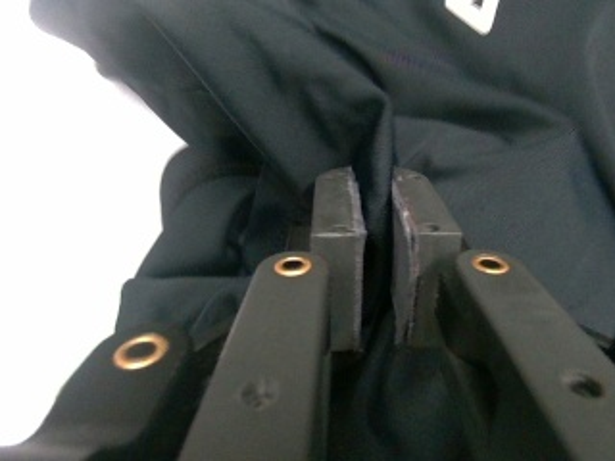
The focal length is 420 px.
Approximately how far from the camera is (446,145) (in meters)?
0.140

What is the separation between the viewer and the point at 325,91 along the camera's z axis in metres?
0.124

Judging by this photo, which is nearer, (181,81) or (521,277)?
(521,277)

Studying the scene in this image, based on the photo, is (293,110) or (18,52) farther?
(18,52)

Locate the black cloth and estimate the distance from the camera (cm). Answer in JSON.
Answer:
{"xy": [516, 145], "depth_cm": 14.2}

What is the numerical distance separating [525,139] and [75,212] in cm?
15.7

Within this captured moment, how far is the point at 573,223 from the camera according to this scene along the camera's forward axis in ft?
0.440

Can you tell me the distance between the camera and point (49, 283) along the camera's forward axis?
139 millimetres

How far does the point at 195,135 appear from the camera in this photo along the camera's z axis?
148mm

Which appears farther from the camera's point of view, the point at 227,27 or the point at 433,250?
the point at 227,27

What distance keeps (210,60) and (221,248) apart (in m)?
0.056

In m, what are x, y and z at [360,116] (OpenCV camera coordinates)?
(0.016, -0.034, 0.124)

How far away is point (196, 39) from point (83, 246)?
0.076 meters

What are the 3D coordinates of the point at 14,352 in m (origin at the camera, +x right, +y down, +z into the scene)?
(-0.086, 0.036, 0.132)

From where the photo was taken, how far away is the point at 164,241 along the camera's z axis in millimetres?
138

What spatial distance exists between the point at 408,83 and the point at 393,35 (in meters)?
0.023

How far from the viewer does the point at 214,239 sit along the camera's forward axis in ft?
0.442

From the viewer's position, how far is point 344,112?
12.4 cm
